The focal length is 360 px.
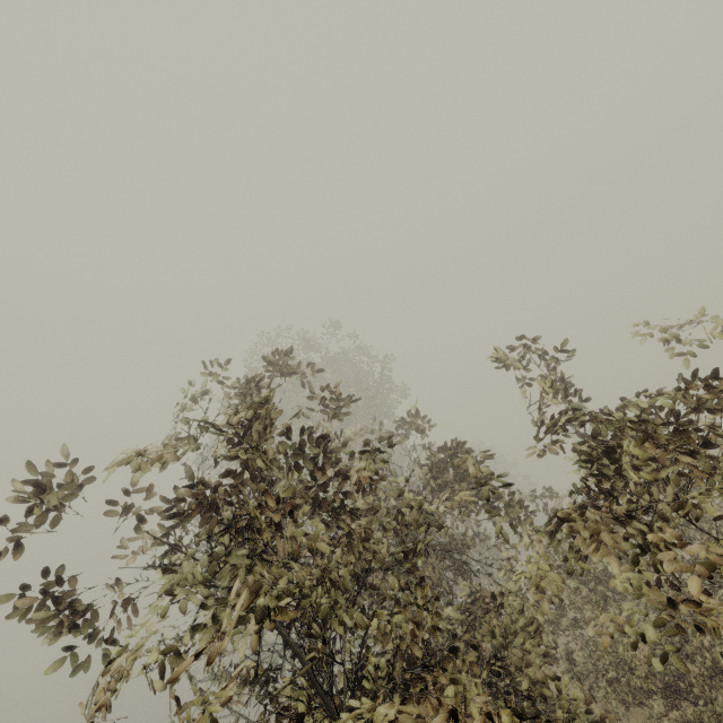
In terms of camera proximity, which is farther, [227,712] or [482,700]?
[227,712]

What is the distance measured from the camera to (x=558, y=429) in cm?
368

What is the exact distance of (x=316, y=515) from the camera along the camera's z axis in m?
3.61

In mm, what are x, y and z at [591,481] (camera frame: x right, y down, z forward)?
(2540, 1329, 3994)

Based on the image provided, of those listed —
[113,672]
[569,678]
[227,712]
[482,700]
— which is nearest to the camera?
[113,672]

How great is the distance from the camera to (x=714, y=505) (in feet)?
23.0

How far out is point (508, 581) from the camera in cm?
529

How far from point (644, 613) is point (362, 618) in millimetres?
2343

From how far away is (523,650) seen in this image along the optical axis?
15.5 feet

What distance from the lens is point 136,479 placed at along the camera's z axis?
276cm

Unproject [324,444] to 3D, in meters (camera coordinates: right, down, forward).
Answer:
(-0.33, 0.76, 3.30)

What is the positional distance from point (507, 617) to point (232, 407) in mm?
4778

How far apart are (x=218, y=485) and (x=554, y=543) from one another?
10.9 ft

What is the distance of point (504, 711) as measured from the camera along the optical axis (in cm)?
215

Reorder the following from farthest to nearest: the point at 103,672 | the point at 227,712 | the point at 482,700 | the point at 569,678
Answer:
the point at 227,712
the point at 569,678
the point at 482,700
the point at 103,672

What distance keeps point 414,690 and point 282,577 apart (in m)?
1.86

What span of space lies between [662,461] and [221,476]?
3542mm

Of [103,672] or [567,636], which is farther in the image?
[567,636]

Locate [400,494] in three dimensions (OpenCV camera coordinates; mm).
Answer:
(410, 1397, 3805)

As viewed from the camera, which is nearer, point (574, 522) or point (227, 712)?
point (574, 522)

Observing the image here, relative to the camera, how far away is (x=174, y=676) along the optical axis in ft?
4.57

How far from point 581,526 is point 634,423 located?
3.02 ft
